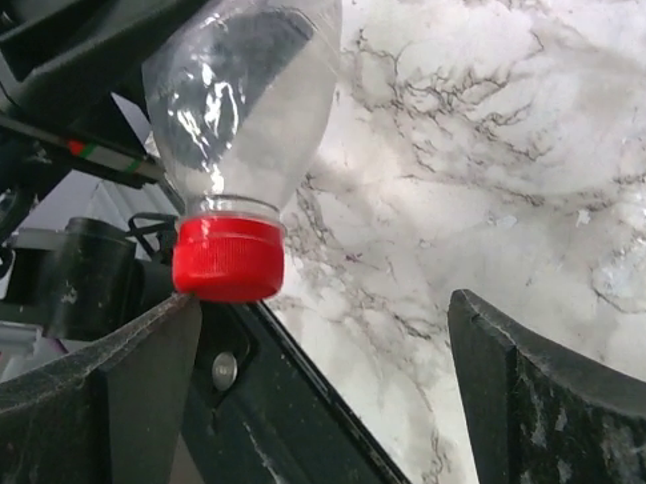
The Euclidean distance from the gripper fingertips to the bottle is 6.7 centimetres.
The Euclidean distance from the gripper fingertips to the cap is 3.0 centimetres.
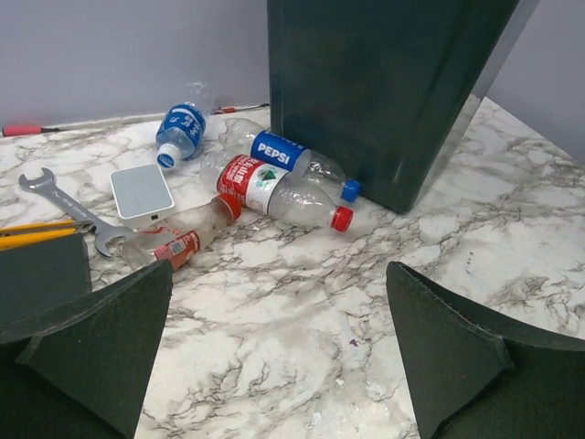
The Euclidean distance from the gripper fingertips to the small crushed bottle at (184, 233) is 27.9 centimetres.
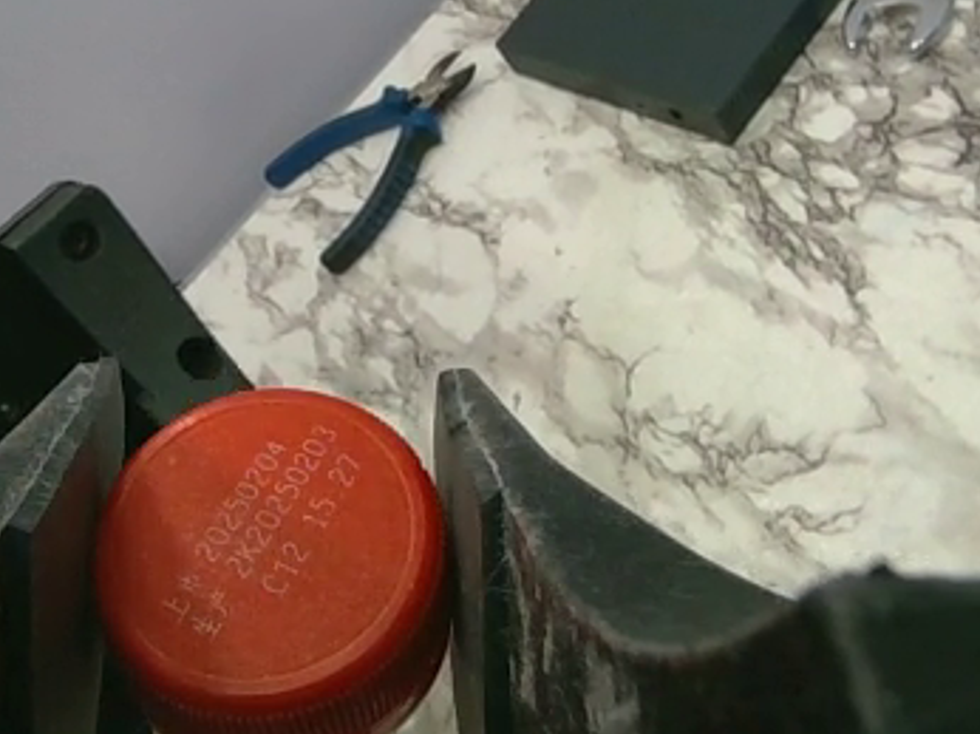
The Euclidean distance from the gripper fingertips to the bottle at (276, 539) is 3.1 centimetres.
